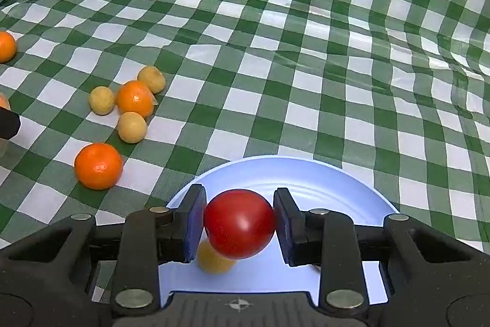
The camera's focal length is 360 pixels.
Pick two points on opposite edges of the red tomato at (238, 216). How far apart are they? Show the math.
True span ≈ 2.7 cm
Edge pixels: (235, 189), (243, 258)
Span in pixels = √((243 − 235)² + (258 − 189)²) = 69 px
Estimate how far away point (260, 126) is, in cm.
34.4
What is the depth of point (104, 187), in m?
0.264
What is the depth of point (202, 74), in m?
0.389
